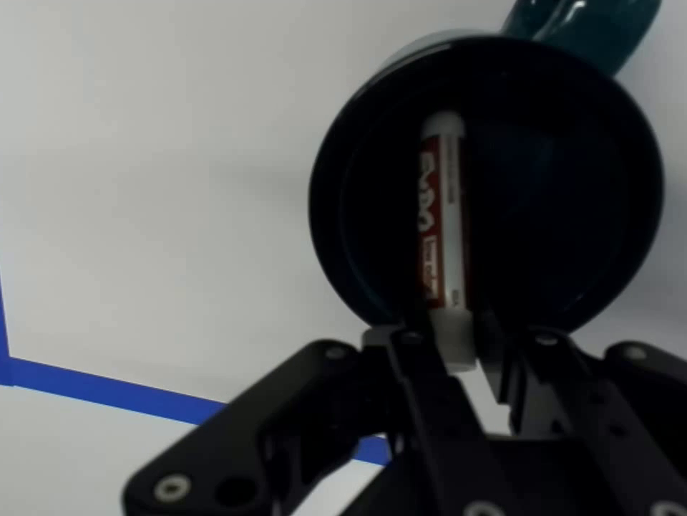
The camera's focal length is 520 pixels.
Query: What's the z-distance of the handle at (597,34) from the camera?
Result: 14.2 centimeters
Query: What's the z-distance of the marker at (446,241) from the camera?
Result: 16.1 centimeters
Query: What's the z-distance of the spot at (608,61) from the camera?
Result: 14.4 centimeters
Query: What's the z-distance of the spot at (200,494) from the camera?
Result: 8.1 centimeters
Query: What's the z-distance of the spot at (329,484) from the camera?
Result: 34.9 centimeters
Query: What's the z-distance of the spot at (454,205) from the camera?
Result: 16.3 centimeters
